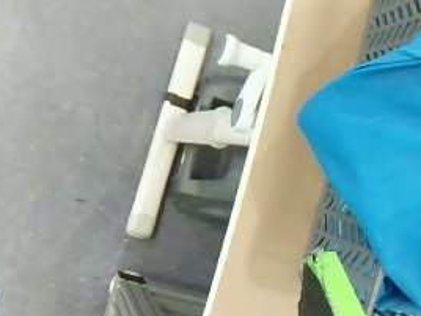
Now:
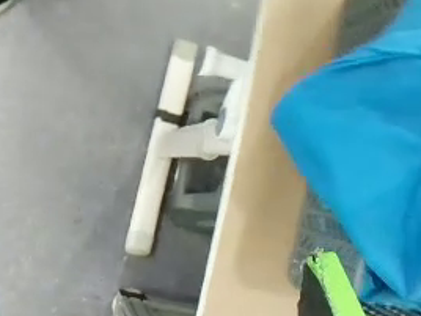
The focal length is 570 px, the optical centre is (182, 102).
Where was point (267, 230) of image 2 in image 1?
[282, 228]
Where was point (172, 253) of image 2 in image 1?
[173, 238]
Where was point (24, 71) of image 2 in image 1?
[33, 46]
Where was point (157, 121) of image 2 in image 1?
[166, 105]
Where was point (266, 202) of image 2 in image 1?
[282, 199]
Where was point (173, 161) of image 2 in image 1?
[180, 145]
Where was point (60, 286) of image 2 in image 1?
[58, 266]
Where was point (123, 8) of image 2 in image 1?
out of view
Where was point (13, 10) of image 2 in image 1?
out of view
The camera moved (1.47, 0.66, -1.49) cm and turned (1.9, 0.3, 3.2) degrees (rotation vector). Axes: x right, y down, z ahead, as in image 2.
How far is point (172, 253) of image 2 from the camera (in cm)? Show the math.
In image 1: (173, 238)
Lens distortion: small
With the camera's turn undone = (173, 238) rotated by (-1.9, -0.3, -3.2) degrees = (178, 259)
Parallax in x = 178 - 172 = 6 px, too small to triangulate
Depth by eye ≈ 131.9 cm
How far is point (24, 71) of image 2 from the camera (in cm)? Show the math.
In image 1: (33, 46)
Lens distortion: too large to triangulate
Depth by eye ≈ 127.2 cm
